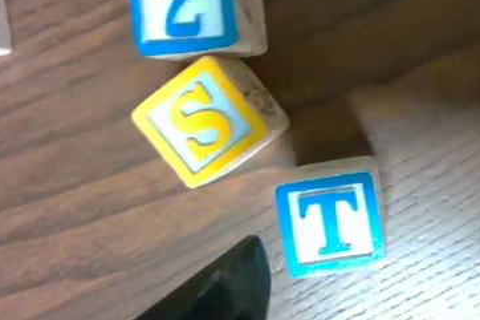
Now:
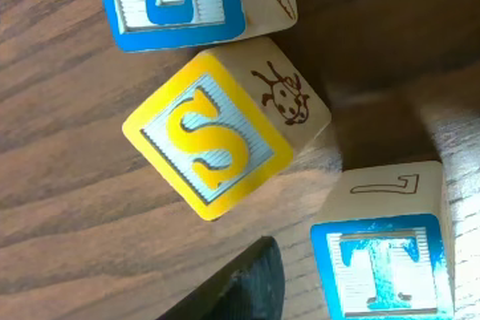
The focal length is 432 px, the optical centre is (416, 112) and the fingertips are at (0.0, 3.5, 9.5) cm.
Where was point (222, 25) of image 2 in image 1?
[220, 37]
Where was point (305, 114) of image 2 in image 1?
[273, 111]
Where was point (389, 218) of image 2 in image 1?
[336, 177]
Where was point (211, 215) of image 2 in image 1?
[196, 182]
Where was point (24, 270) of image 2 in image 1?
out of view
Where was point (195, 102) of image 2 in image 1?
[194, 93]
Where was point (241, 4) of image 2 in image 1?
[236, 24]
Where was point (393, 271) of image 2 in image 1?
[338, 222]
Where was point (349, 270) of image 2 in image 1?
[304, 223]
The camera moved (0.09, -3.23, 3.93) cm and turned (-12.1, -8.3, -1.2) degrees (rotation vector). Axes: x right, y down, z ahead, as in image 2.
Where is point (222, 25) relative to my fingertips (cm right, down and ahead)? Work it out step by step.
Same point in image 1: (220, 37)
Lens distortion: small
With the camera's turn undone = (220, 37) rotated by (12.1, 8.3, 1.2) degrees = (285, -59)
Parallax in y = -59 - 25 = -84 px
Pixels from centre = -59 - 112 = -171 px
Depth = (focal length × move down - pixels from centre × move ahead) / parallax = (432 × (-3.23) - (-171) × 3.93) / (-84) = (-1395.36 - (-672.03)) / (-84) = -723.33 / (-84) = 8.6 cm
Right of the camera = (x - centre x) × depth / focal length = (222 - 416) × 8.6 / 432 = -3.9 cm
Down from the camera = (y - centre y) × depth / focal length = (25 - 112) × 8.6 / 432 = -1.7 cm
From the fingertips = (right, down, depth) - fingertips = (-3.9, -1.7, 8.6) - (0.0, 3.5, 9.5) = (-3.9, -5.2, -0.9) cm
Between the fingers? no
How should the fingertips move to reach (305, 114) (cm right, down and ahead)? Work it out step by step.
Same point in image 1: (273, 111)
Lens distortion: small
With the camera's turn undone = (273, 111) rotated by (12.1, 8.3, 1.2) degrees = (338, 18)
Parallax in y = 18 - 114 = -96 px
Pixels from centre = 18 - 112 = -94 px
Depth = (focal length × move down - pixels from centre × move ahead) / parallax = (432 × (-3.23) - (-94) × 3.93) / (-96) = (-1395.36 - (-369.42)) / (-96) = -1025.94 / (-96) = 10.7 cm
Right of the camera = (x - centre x) × depth / focal length = (305 - 416) × 10.7 / 432 = -2.7 cm
Down from the camera = (y - centre y) × depth / focal length = (114 - 112) × 10.7 / 432 = 0.0 cm
From the fingertips = (right, down, depth) - fingertips = (-2.7, 0.0, 10.7) - (0.0, 3.5, 9.5) = (-2.7, -3.5, 1.2) cm
Between the fingers? no
